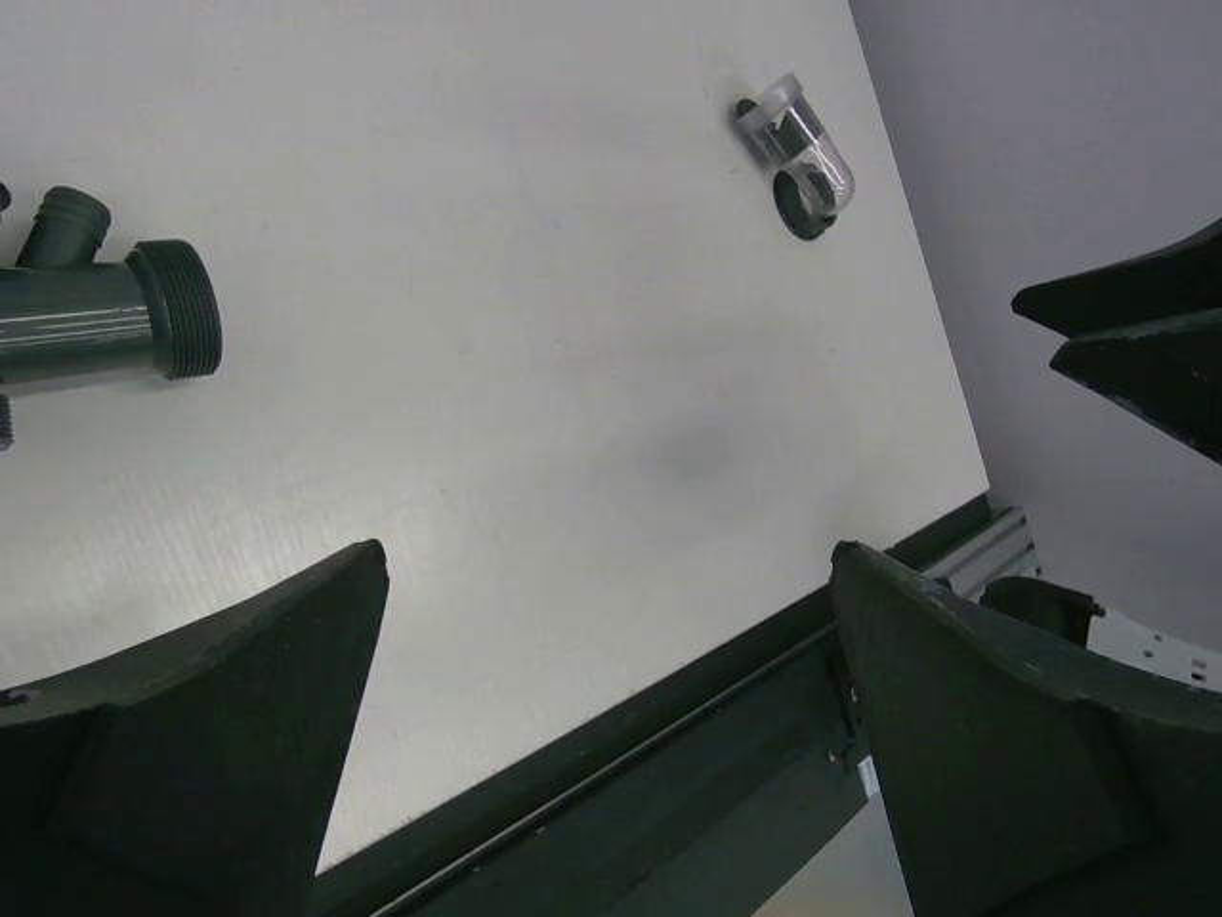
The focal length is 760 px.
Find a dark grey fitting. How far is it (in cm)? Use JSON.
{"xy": [812, 182], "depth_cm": 63.5}
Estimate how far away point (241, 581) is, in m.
0.340
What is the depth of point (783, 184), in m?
0.643
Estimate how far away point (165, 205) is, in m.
0.346
